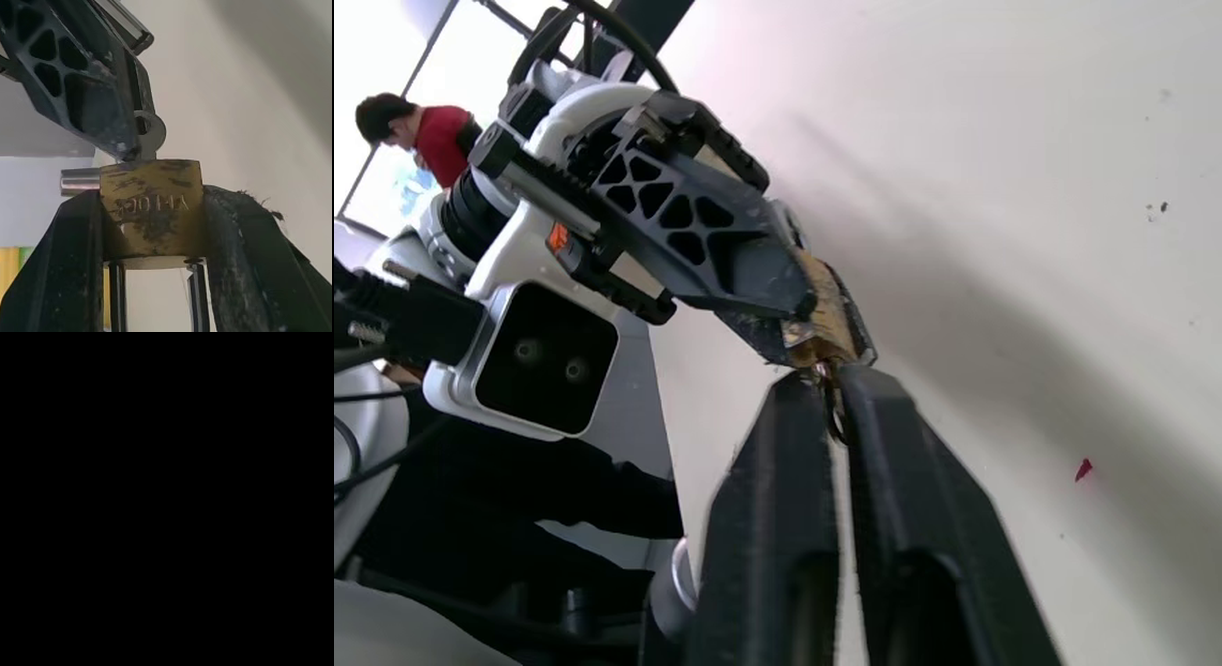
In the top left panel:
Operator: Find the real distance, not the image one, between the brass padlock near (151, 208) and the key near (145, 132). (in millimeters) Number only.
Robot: 21
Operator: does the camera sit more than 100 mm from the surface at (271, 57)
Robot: Yep
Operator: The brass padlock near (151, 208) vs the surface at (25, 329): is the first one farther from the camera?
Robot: Yep
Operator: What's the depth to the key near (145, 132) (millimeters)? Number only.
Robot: 106
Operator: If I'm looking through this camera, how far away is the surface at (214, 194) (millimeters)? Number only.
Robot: 94
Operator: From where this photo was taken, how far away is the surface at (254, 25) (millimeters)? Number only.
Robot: 245
